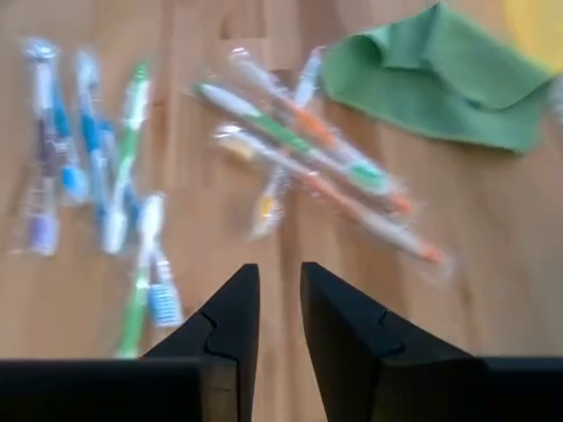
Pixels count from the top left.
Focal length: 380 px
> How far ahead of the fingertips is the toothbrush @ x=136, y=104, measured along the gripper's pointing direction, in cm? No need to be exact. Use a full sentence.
Counting only the direction the gripper points, the toothbrush @ x=136, y=104 is ahead of the jaw tips by 24 centimeters.
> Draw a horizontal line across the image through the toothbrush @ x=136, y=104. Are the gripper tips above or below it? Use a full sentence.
The gripper tips appear below the toothbrush @ x=136, y=104 in the image.
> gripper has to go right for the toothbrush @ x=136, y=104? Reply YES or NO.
NO
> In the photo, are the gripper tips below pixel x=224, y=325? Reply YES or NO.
NO.
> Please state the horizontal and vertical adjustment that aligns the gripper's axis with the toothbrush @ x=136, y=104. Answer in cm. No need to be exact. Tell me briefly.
Move 11 centimeters to the left and 3 centimeters up.
